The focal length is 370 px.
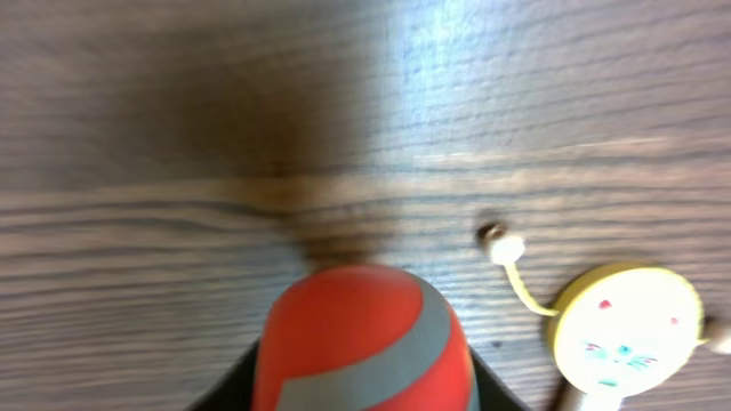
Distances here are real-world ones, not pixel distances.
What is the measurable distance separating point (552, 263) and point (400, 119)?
7.2cm

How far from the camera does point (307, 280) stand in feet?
0.28

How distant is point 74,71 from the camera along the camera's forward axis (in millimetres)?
96

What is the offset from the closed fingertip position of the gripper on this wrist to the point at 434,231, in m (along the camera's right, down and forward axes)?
(0.022, -0.026, 0.023)

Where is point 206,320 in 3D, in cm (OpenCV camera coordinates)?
(-5.4, 3.8, 12.3)

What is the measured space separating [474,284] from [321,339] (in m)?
0.07

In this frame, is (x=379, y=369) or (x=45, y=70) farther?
(x=45, y=70)

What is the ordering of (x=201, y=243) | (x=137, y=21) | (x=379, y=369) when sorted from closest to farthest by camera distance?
(x=379, y=369) < (x=137, y=21) < (x=201, y=243)

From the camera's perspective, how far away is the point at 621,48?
104mm

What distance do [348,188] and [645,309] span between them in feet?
0.35

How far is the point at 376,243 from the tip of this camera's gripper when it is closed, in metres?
0.03

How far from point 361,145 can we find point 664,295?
4.42 inches

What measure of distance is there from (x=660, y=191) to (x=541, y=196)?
0.133 ft

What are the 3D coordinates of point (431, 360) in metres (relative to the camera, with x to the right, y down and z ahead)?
(0.012, 0.028, 0.068)

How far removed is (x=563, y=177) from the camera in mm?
116

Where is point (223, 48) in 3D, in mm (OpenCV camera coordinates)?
(-38, -42, 97)

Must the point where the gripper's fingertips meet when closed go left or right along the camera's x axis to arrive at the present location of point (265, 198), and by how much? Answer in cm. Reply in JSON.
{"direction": "left", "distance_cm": 2.9}

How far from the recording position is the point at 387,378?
2.50 inches

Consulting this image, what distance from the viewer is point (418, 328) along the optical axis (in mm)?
72

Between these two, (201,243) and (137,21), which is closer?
(137,21)

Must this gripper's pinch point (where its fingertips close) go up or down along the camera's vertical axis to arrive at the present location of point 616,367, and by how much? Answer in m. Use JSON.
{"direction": "down", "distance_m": 0.023}

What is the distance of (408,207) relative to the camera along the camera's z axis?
0.12m

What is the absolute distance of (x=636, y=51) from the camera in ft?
0.34

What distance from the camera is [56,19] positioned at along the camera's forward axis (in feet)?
0.30

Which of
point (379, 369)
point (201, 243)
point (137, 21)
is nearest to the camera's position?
point (379, 369)

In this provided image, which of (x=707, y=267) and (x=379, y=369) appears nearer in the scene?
(x=379, y=369)

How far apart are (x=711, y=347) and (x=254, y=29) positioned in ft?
0.63
